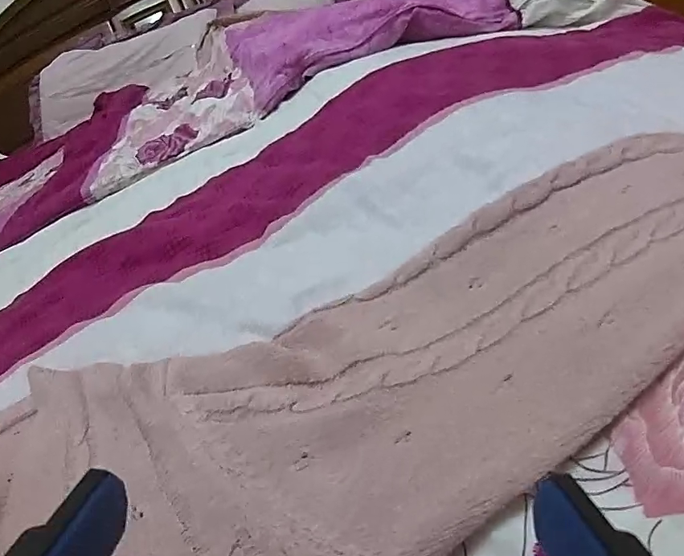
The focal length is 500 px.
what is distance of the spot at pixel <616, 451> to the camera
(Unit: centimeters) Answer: It's 13.8 cm away.
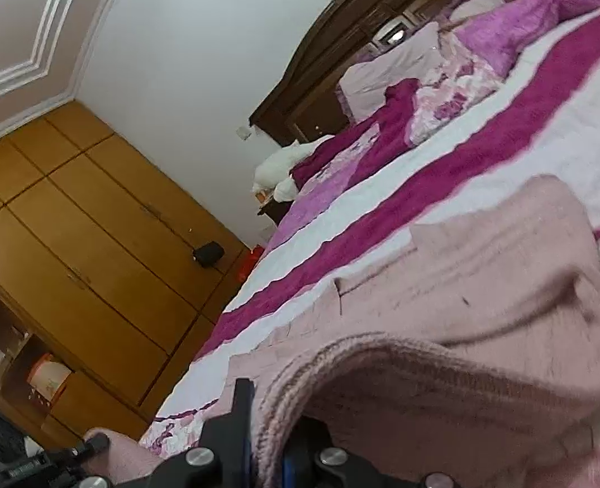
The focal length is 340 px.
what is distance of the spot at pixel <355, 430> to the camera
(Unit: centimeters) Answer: It's 10.2 cm away.
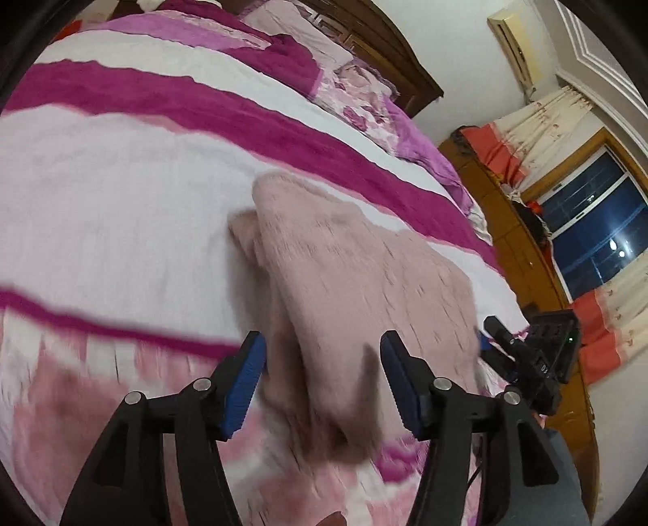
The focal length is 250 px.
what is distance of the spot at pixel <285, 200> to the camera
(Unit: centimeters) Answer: It's 15.2 cm away.
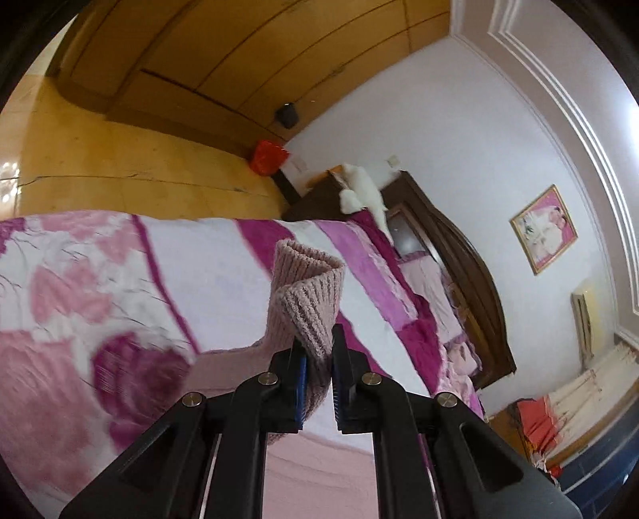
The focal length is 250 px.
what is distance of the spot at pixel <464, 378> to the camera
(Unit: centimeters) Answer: It's 101.5 cm away.
